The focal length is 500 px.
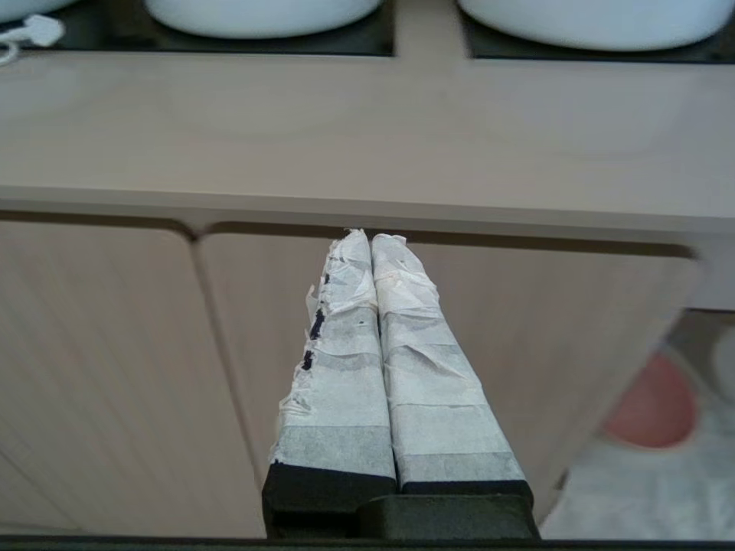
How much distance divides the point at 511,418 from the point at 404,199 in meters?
0.32

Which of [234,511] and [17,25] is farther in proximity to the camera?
[234,511]

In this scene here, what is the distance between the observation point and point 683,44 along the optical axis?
1.936ft

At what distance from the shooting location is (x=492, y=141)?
0.44m

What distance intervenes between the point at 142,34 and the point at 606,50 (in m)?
0.55

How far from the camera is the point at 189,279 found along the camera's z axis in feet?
1.44

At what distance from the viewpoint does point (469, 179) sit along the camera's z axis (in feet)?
1.31

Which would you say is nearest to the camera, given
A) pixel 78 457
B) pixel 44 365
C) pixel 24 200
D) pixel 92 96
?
pixel 24 200

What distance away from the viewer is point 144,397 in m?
0.59

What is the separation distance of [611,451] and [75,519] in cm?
100.2

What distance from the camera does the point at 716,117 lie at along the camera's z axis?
0.49 meters

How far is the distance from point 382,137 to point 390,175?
2.34 inches

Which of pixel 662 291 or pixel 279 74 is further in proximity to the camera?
pixel 279 74

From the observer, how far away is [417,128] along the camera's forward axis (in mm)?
454

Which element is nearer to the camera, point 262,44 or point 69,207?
point 69,207

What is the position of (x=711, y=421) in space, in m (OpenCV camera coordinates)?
(0.492, 0.210, 0.745)

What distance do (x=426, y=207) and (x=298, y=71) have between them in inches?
10.46

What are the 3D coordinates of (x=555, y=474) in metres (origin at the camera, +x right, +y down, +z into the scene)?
(0.240, 0.256, 0.653)

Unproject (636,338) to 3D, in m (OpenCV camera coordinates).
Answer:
(0.238, 0.056, 0.459)

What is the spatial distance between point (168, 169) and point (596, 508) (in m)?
0.75

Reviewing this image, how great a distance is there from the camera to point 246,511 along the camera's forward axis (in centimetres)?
83.6

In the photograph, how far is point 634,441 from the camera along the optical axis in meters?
0.71

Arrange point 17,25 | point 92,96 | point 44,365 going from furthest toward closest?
1. point 17,25
2. point 44,365
3. point 92,96
